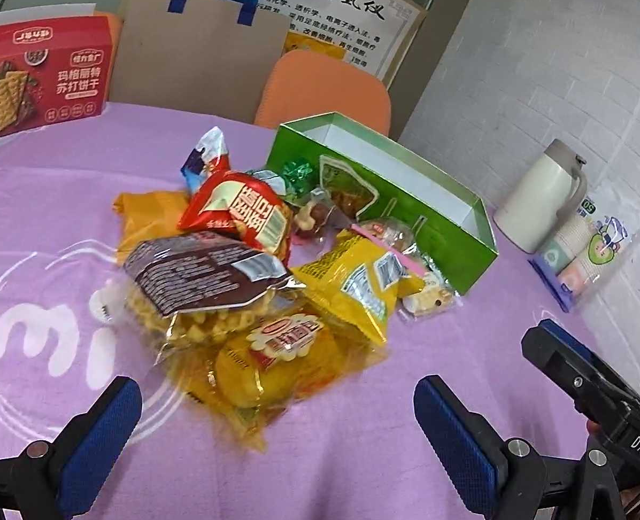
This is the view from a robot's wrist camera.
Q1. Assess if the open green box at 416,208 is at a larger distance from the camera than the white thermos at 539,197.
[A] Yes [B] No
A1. B

